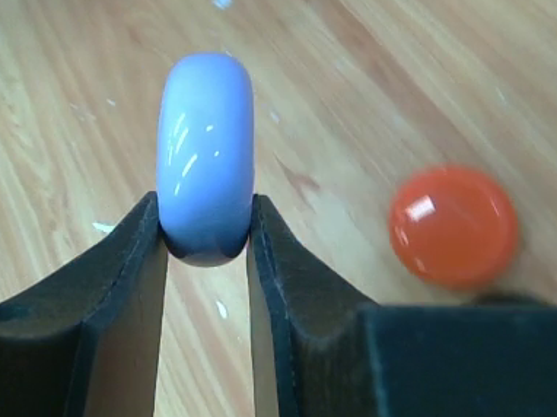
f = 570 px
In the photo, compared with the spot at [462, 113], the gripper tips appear lower.
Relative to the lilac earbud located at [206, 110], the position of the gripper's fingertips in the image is lower.
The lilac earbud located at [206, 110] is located 3.6 centimetres from the end effector's fingertips.
